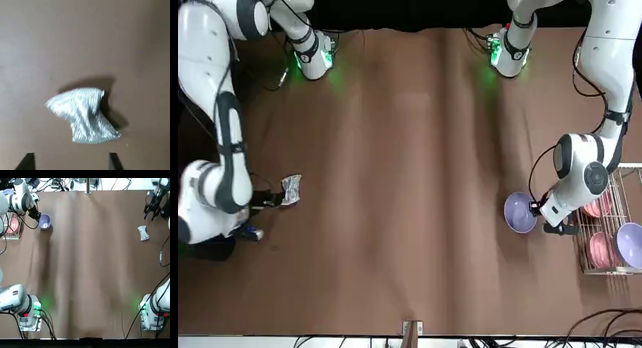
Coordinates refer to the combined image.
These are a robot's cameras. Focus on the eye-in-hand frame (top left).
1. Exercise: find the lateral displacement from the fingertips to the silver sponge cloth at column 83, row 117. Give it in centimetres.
1.1 right
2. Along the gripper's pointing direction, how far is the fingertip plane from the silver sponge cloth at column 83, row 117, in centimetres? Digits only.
11.4
